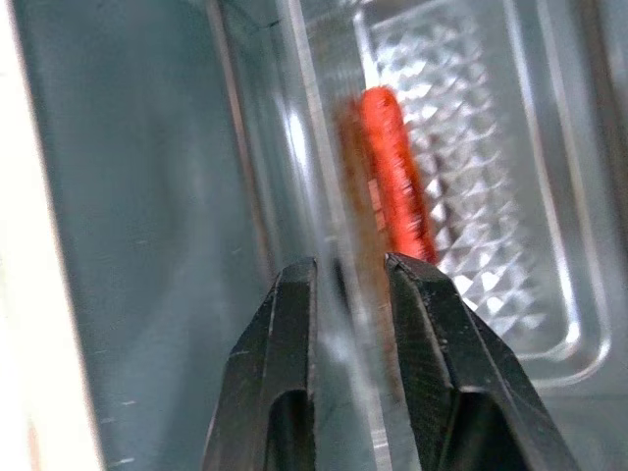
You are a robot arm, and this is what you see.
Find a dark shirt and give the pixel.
I don't see the dark shirt anywhere in the frame.

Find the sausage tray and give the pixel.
x=470, y=196

